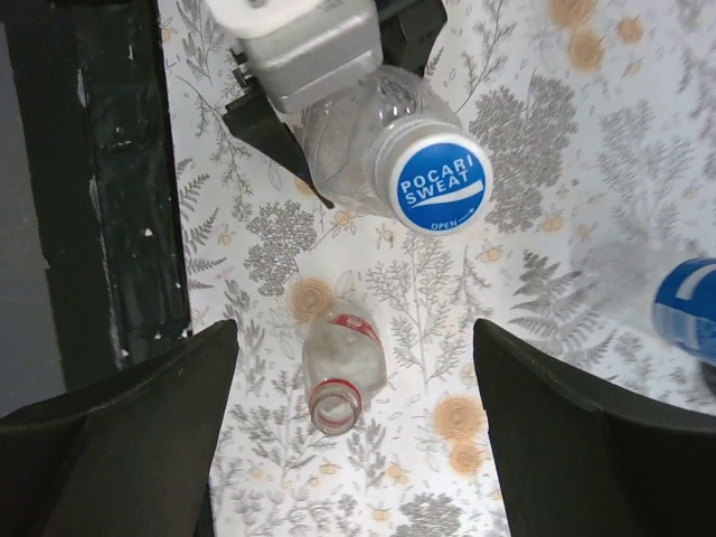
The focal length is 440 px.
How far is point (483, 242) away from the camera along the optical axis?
380 mm

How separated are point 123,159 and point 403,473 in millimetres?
378

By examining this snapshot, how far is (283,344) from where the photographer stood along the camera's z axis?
0.394 meters

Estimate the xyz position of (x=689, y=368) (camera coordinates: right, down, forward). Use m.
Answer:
(0.302, 0.087, 0.395)

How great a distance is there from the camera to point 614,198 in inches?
14.74

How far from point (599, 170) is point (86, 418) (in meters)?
0.406

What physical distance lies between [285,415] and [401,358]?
0.119m

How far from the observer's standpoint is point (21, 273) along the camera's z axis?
0.387 meters

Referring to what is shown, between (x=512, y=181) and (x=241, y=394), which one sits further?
(x=241, y=394)

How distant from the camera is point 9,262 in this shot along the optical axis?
385mm

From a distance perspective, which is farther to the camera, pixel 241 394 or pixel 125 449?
pixel 241 394

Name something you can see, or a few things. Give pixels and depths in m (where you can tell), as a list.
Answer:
- small bottle (341, 375): 0.259 m
- clear bottle (347, 134)

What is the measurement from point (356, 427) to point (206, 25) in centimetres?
37.0

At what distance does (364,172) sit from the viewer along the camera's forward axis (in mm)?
149

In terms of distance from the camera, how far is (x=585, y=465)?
0.075 m

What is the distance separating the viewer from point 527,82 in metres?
0.361

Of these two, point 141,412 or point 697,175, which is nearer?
point 141,412

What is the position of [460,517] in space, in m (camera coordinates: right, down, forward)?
(0.098, 0.234, 0.417)
